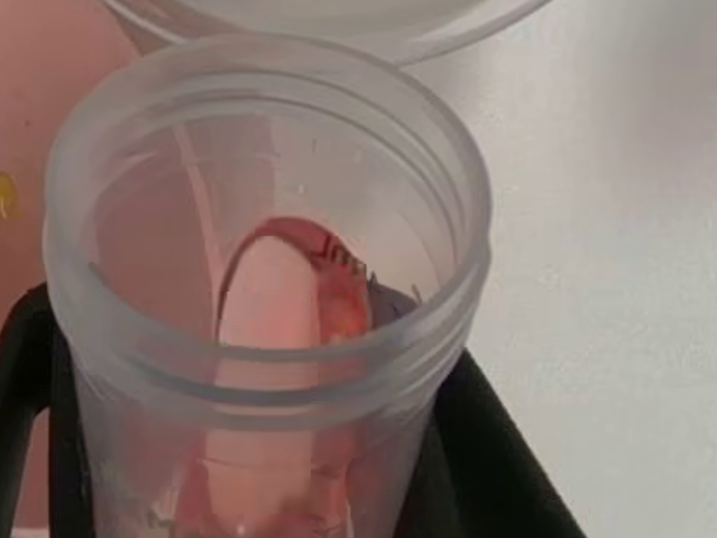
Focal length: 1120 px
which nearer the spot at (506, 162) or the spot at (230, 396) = The spot at (230, 396).
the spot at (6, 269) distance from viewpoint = 27.4 cm.
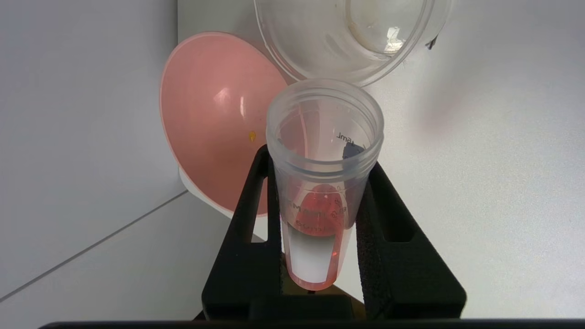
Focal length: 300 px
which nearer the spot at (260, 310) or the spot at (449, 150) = The spot at (260, 310).
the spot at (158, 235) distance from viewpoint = 43.2 cm.
